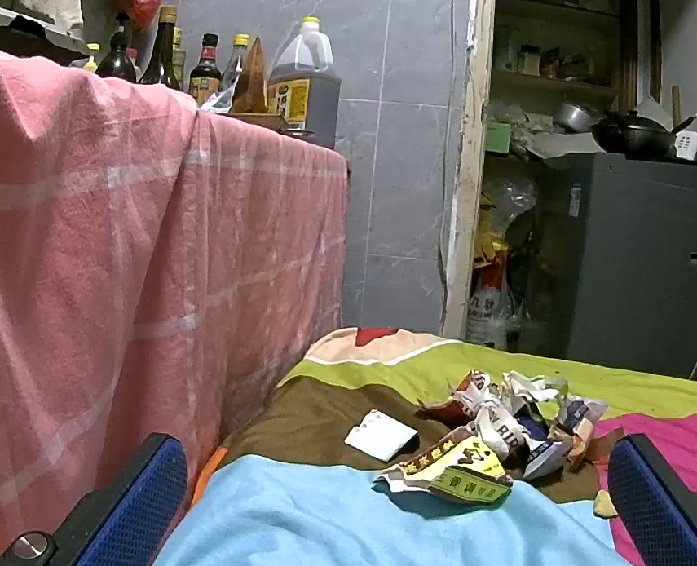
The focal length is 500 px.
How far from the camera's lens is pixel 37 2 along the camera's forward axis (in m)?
0.597

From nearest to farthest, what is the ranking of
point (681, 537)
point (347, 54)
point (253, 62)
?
1. point (681, 537)
2. point (253, 62)
3. point (347, 54)

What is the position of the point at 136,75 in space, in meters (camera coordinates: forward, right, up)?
(0.822, -0.403, 0.387)

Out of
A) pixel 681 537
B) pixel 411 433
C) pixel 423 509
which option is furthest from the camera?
pixel 411 433

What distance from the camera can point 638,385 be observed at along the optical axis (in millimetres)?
469

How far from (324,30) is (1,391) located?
0.925m

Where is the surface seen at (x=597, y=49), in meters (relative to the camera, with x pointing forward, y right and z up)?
(1.922, 1.126, 1.095)

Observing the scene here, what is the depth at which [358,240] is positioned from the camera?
0.965m

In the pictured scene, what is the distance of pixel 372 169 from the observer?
0.938 m

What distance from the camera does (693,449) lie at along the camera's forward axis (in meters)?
0.337

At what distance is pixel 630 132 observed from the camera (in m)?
1.347

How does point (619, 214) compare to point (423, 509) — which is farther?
point (619, 214)

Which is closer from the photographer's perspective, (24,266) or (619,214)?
(24,266)

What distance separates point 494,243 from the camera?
189.8cm

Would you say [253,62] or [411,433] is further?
[253,62]

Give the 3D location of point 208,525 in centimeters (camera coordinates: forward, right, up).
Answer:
(24.9, -8.1, -13.4)

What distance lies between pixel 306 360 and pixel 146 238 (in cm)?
30.5

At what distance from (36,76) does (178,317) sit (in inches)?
7.21

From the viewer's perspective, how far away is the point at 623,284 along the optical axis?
1241 mm

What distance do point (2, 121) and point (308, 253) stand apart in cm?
50.7

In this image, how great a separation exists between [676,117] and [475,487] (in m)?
1.916

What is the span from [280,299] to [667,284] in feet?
3.903

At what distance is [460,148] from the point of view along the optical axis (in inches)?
35.90
